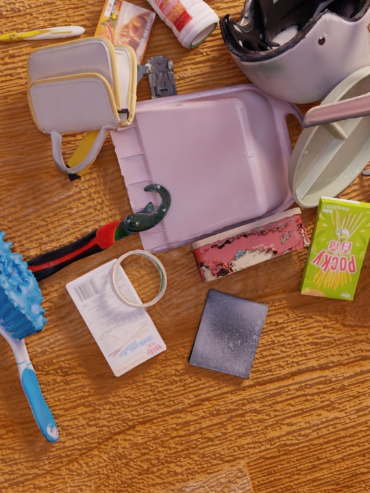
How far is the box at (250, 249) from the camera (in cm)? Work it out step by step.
Endpoints: (196, 263), (304, 226)
Real size ≈ 16.9 cm
Size in the image = √((304 − 196)² + (263 − 226)²) = 114 px
Focal length ≈ 630 px
Depth = focal length × real size / size in the image = 630 × 16.9 / 114 = 93.4 cm
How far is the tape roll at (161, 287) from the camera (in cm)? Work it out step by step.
Endpoints: (139, 249), (139, 308)
Real size ≈ 8.7 cm
Size in the image = 308 − 249 = 59 px
Depth = focal length × real size / size in the image = 630 × 8.7 / 59 = 92.9 cm
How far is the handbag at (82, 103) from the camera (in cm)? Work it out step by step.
Endpoints: (79, 38), (79, 172)
Real size ≈ 18.6 cm
Size in the image = 172 − 38 = 134 px
Depth = focal length × real size / size in the image = 630 × 18.6 / 134 = 87.4 cm
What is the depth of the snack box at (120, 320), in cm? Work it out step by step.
Endpoints: (91, 270), (142, 363)
Real size ≈ 15.8 cm
Size in the image = √((142 − 91)² + (363 − 270)²) = 106 px
Depth = focal length × real size / size in the image = 630 × 15.8 / 106 = 93.9 cm
